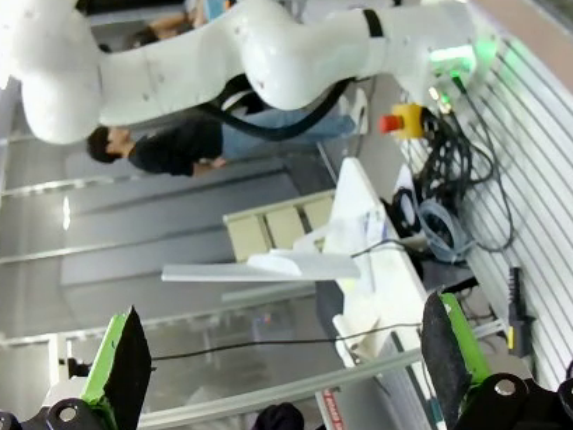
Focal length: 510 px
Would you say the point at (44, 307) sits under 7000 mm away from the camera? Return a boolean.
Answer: true
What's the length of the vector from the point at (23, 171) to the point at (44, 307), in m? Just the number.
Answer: 1.162
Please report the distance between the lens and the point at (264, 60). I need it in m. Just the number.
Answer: 0.704
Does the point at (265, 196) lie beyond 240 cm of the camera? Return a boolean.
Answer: true
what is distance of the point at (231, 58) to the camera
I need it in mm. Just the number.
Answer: 727
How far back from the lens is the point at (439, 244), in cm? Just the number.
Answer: 98.8
